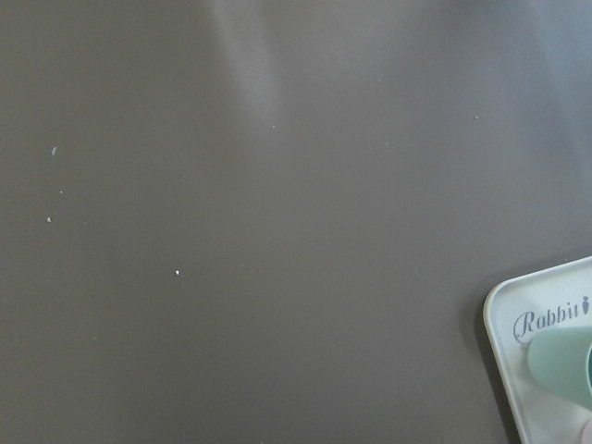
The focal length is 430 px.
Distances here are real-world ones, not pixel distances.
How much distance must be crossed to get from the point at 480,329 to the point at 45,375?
37.4 cm

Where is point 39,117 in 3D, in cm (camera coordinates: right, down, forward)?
(-22.1, -9.3, 36.9)

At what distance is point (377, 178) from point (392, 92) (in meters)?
0.088

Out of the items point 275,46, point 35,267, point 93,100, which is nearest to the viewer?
point 35,267

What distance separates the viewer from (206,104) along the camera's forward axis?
392 millimetres

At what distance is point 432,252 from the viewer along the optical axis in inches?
15.83

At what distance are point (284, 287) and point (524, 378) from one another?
237mm

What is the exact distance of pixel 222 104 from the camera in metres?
0.394

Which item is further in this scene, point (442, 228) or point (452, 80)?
point (452, 80)

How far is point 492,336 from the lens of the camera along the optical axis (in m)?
0.386

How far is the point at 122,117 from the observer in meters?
0.380

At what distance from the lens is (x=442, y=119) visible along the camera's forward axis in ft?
1.393

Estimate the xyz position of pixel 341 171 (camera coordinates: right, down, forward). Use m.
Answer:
(0.042, -0.049, 0.401)

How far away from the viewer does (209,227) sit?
376mm

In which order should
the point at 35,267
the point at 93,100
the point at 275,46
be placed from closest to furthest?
the point at 35,267 → the point at 93,100 → the point at 275,46

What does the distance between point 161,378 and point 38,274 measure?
0.132 m

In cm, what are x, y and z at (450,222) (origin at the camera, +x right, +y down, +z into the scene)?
(14.7, -0.2, 40.9)

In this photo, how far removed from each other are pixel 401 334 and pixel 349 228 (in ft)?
0.348

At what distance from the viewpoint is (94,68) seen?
0.382 meters

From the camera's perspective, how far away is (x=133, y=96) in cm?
38.4

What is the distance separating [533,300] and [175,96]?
0.384 m
